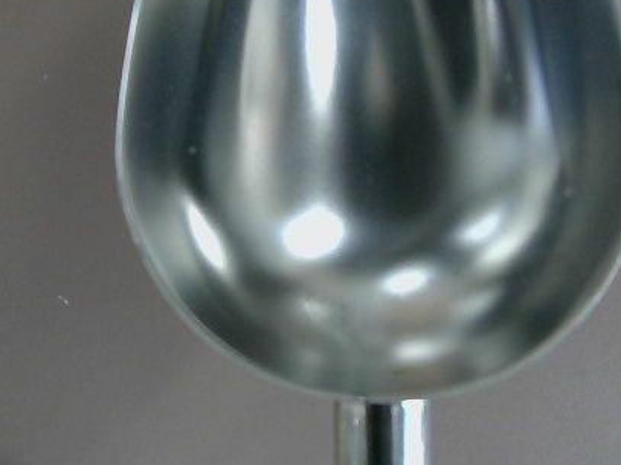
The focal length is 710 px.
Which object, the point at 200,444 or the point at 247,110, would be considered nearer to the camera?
the point at 247,110

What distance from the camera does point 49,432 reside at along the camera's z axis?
1.060ft

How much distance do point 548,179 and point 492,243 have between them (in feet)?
0.045

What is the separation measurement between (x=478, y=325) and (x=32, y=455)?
0.289 metres

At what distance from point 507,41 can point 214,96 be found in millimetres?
44

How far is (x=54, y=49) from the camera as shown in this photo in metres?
0.301

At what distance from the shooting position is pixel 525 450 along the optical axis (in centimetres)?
31.3

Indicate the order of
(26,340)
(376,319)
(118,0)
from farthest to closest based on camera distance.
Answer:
1. (26,340)
2. (118,0)
3. (376,319)

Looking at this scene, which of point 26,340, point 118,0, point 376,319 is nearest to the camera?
point 376,319

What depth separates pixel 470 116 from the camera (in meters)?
0.098

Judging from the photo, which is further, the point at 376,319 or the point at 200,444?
the point at 200,444

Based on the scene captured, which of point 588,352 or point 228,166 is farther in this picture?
point 588,352

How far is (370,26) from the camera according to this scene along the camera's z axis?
0.321ft

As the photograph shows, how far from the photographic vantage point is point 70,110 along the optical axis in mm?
304

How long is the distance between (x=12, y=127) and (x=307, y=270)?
0.832ft

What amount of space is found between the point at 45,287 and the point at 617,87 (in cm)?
25.2

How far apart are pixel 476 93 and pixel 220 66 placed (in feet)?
0.118

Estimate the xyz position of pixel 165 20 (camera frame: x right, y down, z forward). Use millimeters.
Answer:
(-21, -31, 105)

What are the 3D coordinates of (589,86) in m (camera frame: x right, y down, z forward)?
(0.052, -0.027, 0.133)

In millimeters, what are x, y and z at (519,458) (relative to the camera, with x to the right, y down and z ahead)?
(94, 102, 313)

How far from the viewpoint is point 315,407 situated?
315 mm

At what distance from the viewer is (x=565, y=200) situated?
104 millimetres

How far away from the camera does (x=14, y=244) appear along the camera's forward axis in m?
0.313
